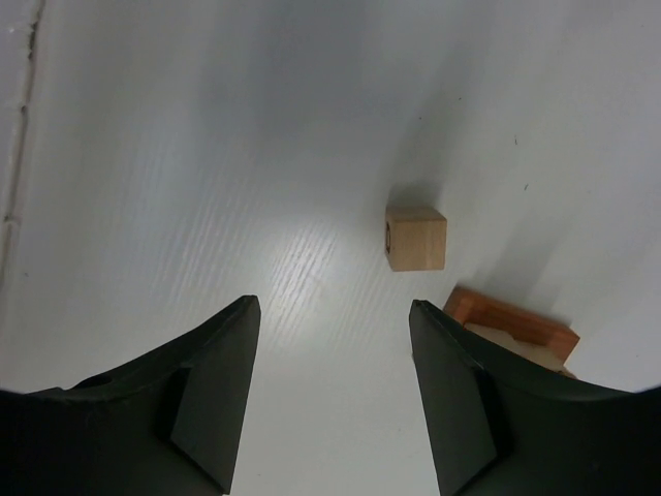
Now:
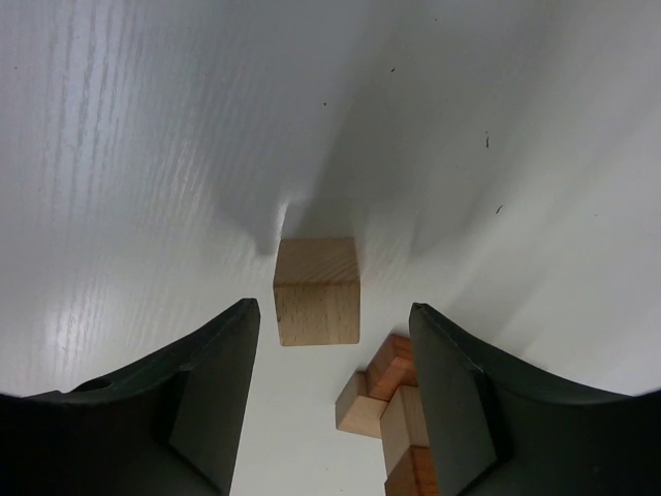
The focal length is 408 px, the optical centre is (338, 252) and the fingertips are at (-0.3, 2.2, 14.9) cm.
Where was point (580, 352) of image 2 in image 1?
[597, 305]
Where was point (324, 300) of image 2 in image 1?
[424, 232]
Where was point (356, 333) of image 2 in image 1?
[443, 262]
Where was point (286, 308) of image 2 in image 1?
[399, 238]
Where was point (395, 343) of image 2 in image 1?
[460, 291]
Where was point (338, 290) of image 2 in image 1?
[433, 225]
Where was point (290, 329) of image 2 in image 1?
[400, 256]
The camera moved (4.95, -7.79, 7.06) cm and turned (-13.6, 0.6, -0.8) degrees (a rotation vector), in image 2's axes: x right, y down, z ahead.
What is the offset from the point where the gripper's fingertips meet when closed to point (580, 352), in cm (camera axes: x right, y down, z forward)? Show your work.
Match in image 1: (597, 305)
Lens distortion: small
Without the rotation = (597, 305) rotated by (13.6, -0.6, 0.8) degrees = (590, 211)
Disparity in y = 211 - 352 = -141 px
Pixels from centre = 211 - 252 = -41 px
Depth = (focal length * move down - pixels from centre * move ahead) / disparity = (408 * (-7.79) - (-41) * 7.06) / (-141) = (-3178.32 - (-289.46)) / (-141) = -2888.86 / (-141) = 20.5 cm
Right of the camera ≈ 12.4 cm
Down from the camera ≈ 5.1 cm
From the fingertips = (right, down, depth) - fingertips = (12.4, 5.1, 20.5) - (-0.3, 2.2, 14.9) = (12.7, 2.9, 5.6) cm
Is that point where the fingertips would close? no
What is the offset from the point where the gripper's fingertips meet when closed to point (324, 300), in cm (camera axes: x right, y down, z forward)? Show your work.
Match in image 1: (424, 232)
Lens distortion: small
Without the rotation = (424, 232) rotated by (13.6, -0.6, 0.8) degrees = (424, 133)
Disparity in y = 133 - 300 = -167 px
Pixels from centre = 133 - 252 = -119 px
Depth = (focal length * move down - pixels from centre * move ahead) / disparity = (408 * (-7.79) - (-119) * 7.06) / (-167) = (-3178.32 - (-840.14)) / (-167) = -2338.18 / (-167) = 14.0 cm
Right of the camera = (x - centre x) * depth / focal length = (324 - 338) * 14.0 / 408 = -0.5 cm
Down from the camera = (y - centre y) * depth / focal length = (300 - 252) * 14.0 / 408 = 1.6 cm
From the fingertips = (right, down, depth) - fingertips = (-0.5, 1.6, 14.0) - (-0.3, 2.2, 14.9) = (-0.2, -0.6, -0.9) cm
Is that point where the fingertips would close? maybe
